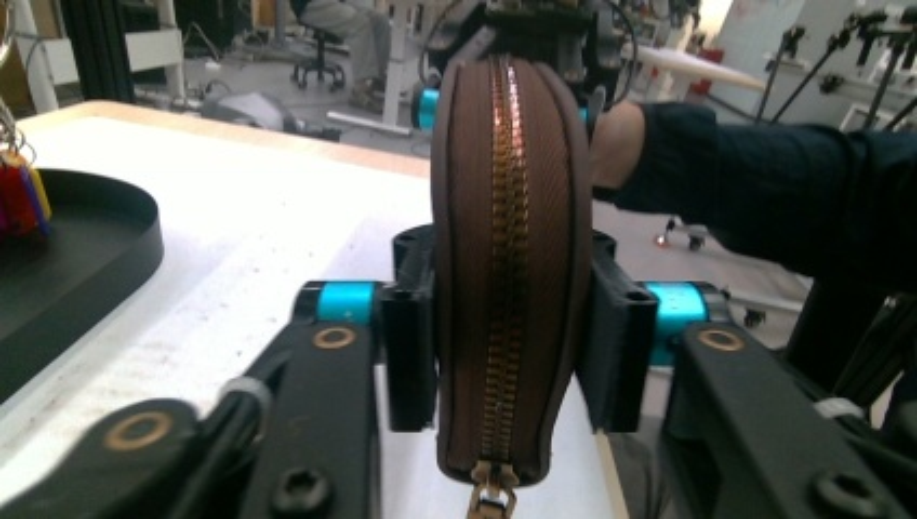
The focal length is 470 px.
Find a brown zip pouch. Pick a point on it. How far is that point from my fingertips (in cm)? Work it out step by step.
Where the fingertips would meet: at (498, 290), depth ≈ 11.4 cm
Brown zip pouch: at (511, 145), depth ≈ 8.5 cm
Forward = object depth - fingertip depth = 8.5 - 11.4 = -2.9 cm
Right of the fingertips ≈ 0.0 cm
Down from the fingertips ≈ -2.8 cm
Total distance = √(forward² + right² + down²) = √((-2.9)² + 0.0² + (-2.8)²) = 4.0 cm
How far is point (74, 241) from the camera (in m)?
0.32
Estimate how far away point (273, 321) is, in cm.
28.4
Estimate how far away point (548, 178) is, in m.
0.08
